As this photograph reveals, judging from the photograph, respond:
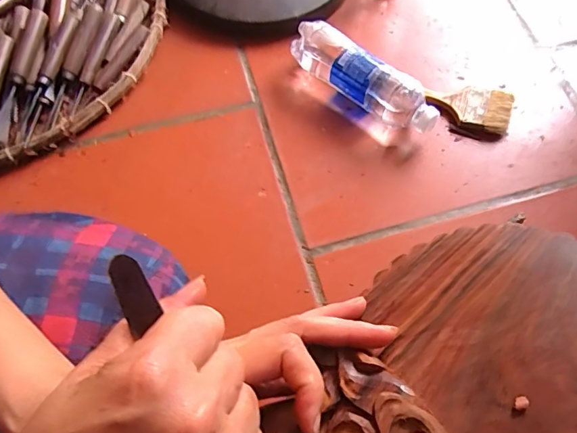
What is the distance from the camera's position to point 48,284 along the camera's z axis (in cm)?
36.0

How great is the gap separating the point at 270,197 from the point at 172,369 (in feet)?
1.365

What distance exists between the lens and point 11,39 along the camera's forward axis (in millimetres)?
669

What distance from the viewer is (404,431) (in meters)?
0.212

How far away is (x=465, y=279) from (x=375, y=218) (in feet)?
0.952

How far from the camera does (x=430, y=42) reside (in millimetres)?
684

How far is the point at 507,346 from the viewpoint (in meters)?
0.228

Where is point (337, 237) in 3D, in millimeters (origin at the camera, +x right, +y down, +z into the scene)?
(58, 25, 543)

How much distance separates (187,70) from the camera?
68.7cm

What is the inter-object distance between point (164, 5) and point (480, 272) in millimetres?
620

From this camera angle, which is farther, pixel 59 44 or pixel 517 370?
pixel 59 44

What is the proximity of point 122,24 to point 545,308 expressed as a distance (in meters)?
0.666

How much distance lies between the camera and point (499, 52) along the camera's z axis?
25.93 inches

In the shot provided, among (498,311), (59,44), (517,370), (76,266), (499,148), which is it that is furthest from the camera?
(59,44)

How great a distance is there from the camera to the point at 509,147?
1.910ft

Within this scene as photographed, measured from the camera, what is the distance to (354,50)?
60.4 centimetres

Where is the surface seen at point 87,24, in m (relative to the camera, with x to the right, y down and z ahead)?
(-0.251, -0.243, 0.670)

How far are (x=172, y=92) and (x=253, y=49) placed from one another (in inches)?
4.90

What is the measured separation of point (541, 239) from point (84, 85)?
587 mm

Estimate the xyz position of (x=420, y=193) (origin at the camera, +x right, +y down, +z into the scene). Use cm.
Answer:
(16.0, -2.7, 55.9)

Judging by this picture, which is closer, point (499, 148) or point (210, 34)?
point (499, 148)

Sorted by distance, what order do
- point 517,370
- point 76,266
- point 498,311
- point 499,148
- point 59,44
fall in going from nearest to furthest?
point 517,370
point 498,311
point 76,266
point 499,148
point 59,44

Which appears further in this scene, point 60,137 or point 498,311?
point 60,137
